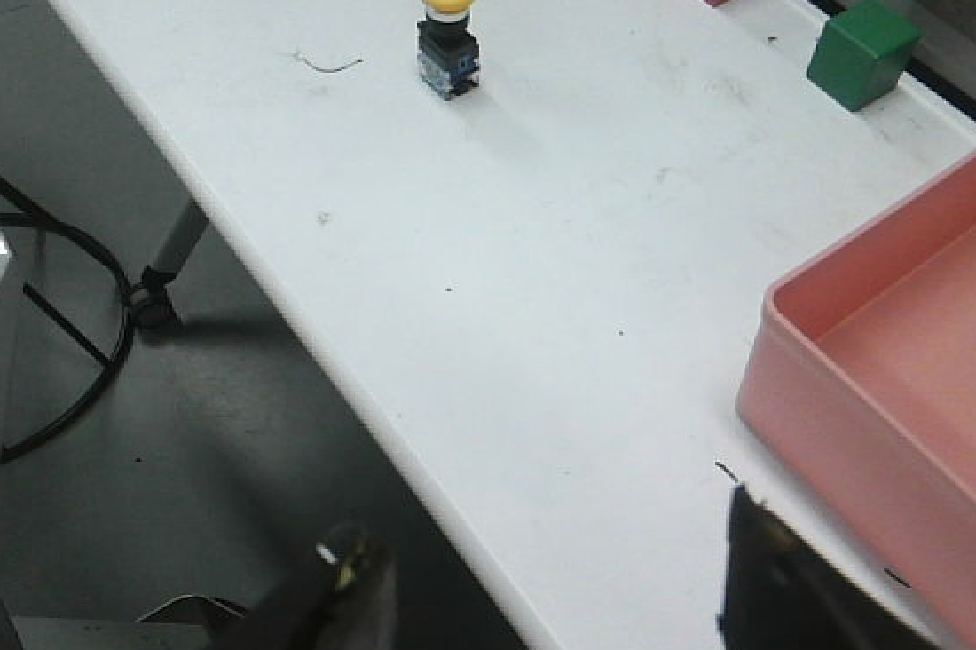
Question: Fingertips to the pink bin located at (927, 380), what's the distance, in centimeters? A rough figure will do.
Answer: 44 cm

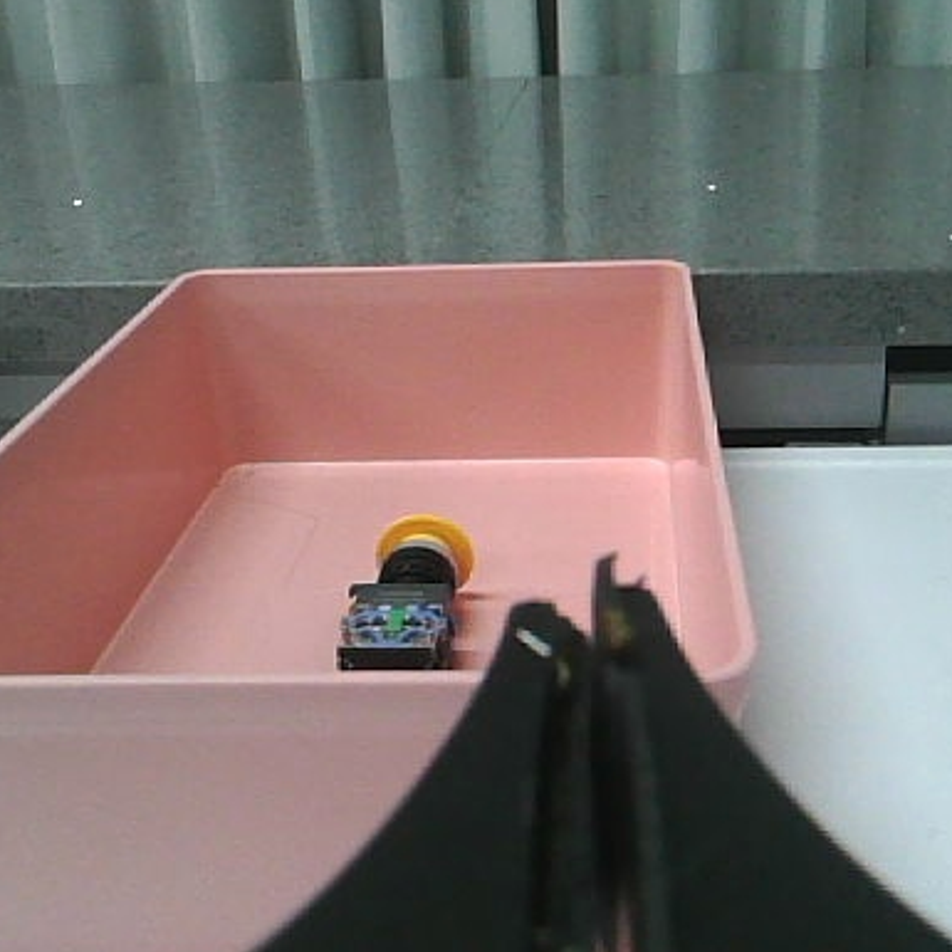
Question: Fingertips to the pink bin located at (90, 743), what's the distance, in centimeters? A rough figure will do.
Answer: 22 cm

